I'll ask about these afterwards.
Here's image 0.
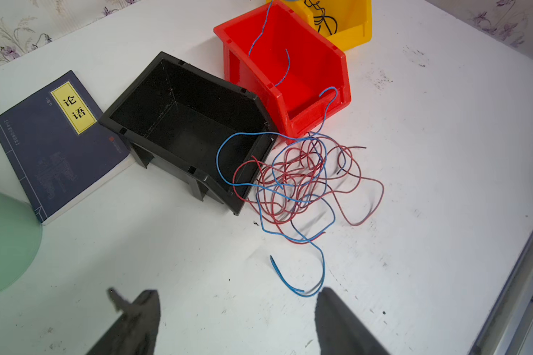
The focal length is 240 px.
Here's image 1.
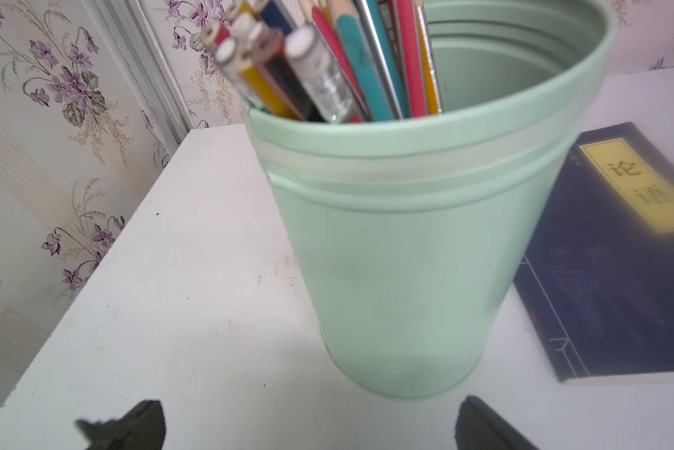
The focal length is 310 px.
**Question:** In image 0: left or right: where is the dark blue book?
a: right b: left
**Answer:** b

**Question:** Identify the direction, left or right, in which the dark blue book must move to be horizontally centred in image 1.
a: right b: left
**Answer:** b

